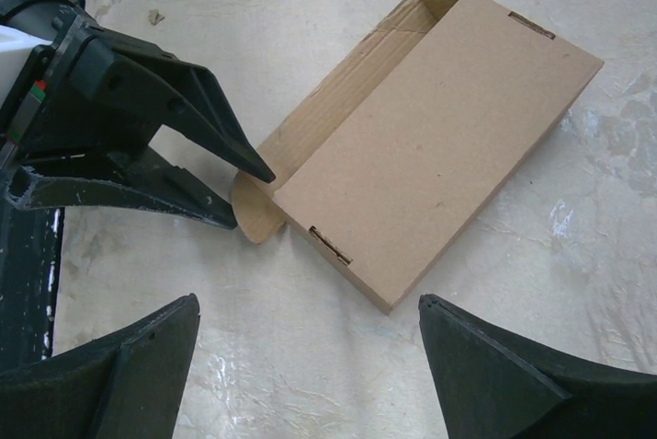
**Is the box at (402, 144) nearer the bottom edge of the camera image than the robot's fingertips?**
nope

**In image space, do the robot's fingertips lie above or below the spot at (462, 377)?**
above

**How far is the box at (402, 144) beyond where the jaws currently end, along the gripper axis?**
4.1 in

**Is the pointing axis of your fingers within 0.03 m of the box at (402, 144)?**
nope

